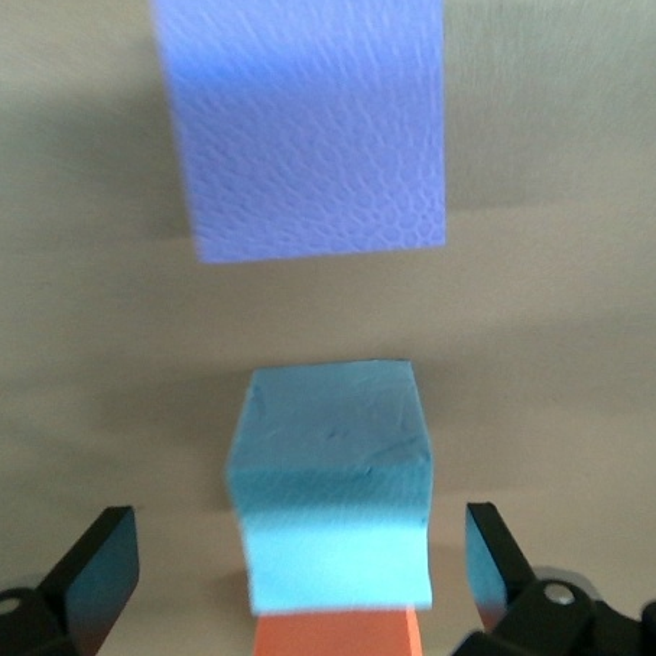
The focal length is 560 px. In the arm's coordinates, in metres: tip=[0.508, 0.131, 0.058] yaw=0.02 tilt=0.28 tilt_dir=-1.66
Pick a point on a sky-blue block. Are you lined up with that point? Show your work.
Sky-blue block: pixel (330, 457)
Spot straight below the gripper: (302, 513)
Offset right in the image ≈ 0.008 m
Offset up in the image ≈ 0.014 m
Image right, in the arm's axes = (cos(yaw), sin(yaw)) = (cos(0.02), sin(0.02)) = (1.000, 0.020)
Image up, in the arm's axes = (-sin(yaw), cos(yaw)) = (-0.020, 1.000)
Move = offset right × image right + offset up × image up = 0.008 × (1.000, 0.020) + 0.014 × (-0.020, 1.000) = (0.008, 0.014) m
Target = tip + move = (0.508, 0.131) + (0.008, 0.014) = (0.516, 0.145) m
Length of the move = √(0.008² + 0.014²) = 0.016 m
Lined up (within 0.02 m)? 0.016 < 0.02, so yes
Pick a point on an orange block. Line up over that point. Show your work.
Orange block: pixel (353, 633)
Spot straight below the gripper: (302, 513)
Offset right in the image ≈ 0.015 m
Offset up in the image ≈ -0.080 m
Image right, in the arm's axes = (cos(yaw), sin(yaw)) = (cos(0.02), sin(0.02)) = (1.000, 0.020)
Image up, in the arm's axes = (-sin(yaw), cos(yaw)) = (-0.020, 1.000)
Move = offset right × image right + offset up × image up = 0.015 × (1.000, 0.020) + (-0.080) × (-0.020, 1.000) = (0.017, -0.080) m
Target = tip + move = (0.508, 0.131) + (0.017, -0.080) = (0.525, 0.051) m
Length of the move = √(0.017² + (-0.080)²) = 0.082 m
Lined up already (within 0.02 m)? 0.082 ≥ 0.02, so no
